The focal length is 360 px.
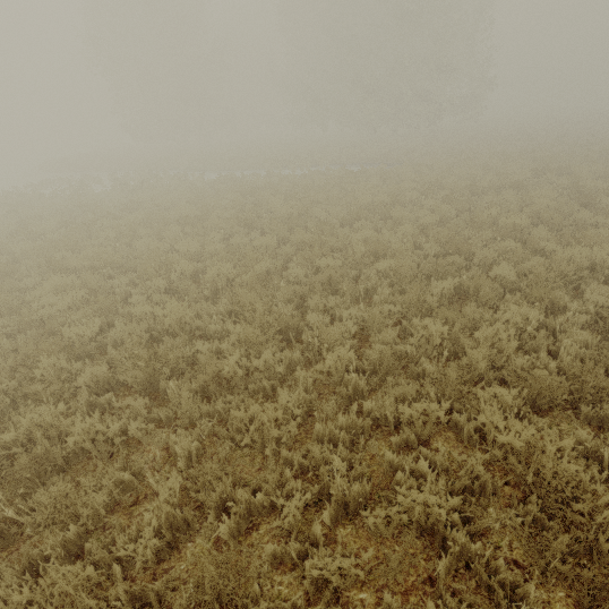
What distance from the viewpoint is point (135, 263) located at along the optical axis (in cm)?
959

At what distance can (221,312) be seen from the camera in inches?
275

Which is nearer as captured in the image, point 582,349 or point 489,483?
point 489,483

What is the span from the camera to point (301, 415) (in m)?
4.23

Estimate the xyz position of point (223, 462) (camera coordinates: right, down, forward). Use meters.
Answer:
(-0.92, 1.83, 4.21)

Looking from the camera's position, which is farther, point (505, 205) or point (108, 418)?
point (505, 205)

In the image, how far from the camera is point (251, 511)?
354cm

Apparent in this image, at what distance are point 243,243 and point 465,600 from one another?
29.2 feet

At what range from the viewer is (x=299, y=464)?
393 centimetres

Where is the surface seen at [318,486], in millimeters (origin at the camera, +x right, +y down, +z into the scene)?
(147, 1791, 3517)

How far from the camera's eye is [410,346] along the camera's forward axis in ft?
17.4

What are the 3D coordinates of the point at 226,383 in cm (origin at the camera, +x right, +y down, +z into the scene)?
(-107, 111, 514)

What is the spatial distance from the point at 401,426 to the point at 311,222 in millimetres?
8432

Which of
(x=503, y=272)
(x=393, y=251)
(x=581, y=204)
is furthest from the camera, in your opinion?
(x=581, y=204)

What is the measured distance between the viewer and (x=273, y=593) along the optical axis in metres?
2.98

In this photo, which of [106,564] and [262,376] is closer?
[106,564]

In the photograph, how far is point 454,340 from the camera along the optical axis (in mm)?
5465

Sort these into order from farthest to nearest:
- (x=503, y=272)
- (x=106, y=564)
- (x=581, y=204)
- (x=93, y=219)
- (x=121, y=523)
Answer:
(x=93, y=219) → (x=581, y=204) → (x=503, y=272) → (x=121, y=523) → (x=106, y=564)

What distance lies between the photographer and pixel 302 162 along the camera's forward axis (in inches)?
927
